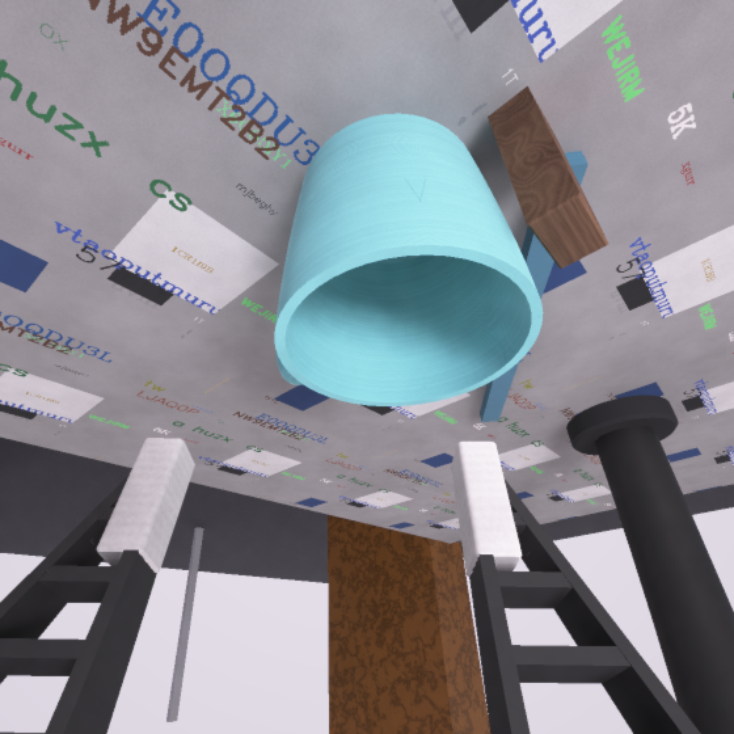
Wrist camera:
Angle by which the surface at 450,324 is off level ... 85°
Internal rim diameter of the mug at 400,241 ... 0.088 meters
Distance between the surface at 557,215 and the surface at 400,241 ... 0.053 meters
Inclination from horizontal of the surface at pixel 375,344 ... 85°
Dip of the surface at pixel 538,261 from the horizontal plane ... 0°
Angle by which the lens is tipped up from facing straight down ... 57°
